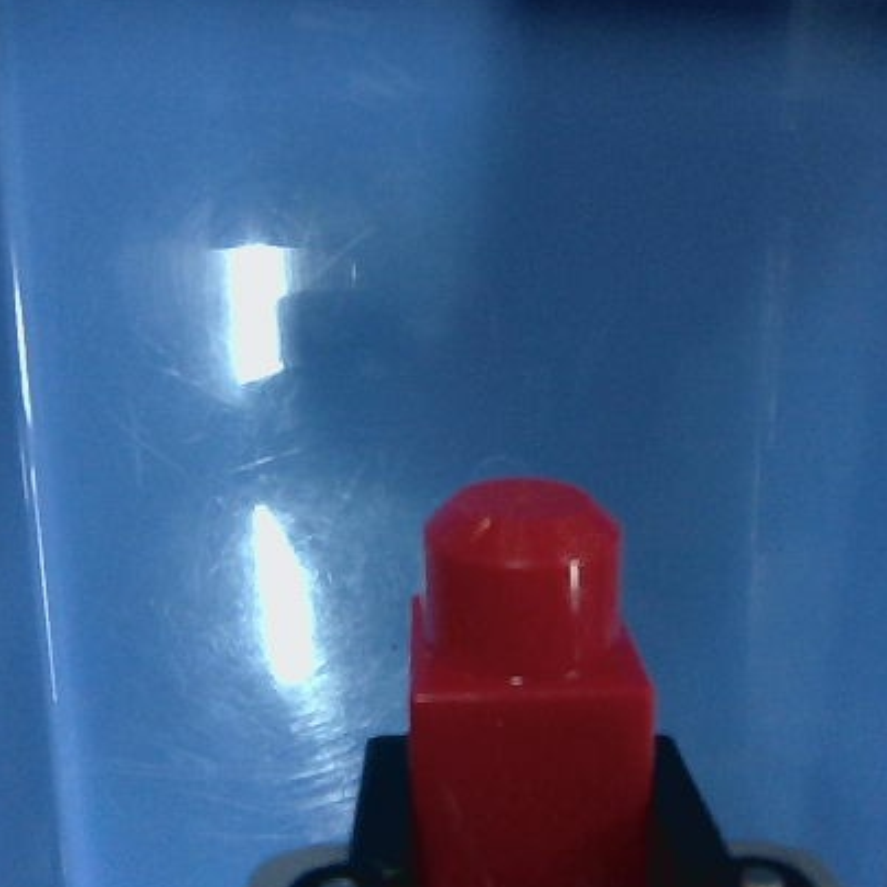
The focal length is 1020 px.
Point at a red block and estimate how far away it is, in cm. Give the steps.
Pixel: (530, 686)
Edges: (411, 715), (653, 715)
Size in the image = 653 - 411 = 242 px
Real size ≈ 3.0 cm
Depth = focal length × real size / size in the image = 1020 × 3.0 / 242 = 12.6 cm
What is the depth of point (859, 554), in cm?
22.9
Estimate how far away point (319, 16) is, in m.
0.19
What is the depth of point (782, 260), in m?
0.21
